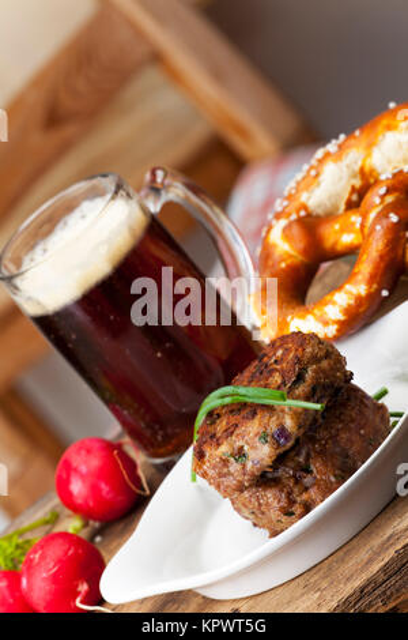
Operator: depth from camera for the point at (272, 305)
Robot: 62.7 cm
Operator: Tell me how far into the scene the red radish at (98, 480) sits, measured from the camera.
Robot: 65.7 cm
Operator: Which of the beer foam and the chive garnish at (249, 398) is the camera farther from?
Robot: The beer foam
Operator: Which is nearest the camera out of the point at (352, 234) and the fried meatball at (268, 425)?
Robot: The fried meatball at (268, 425)
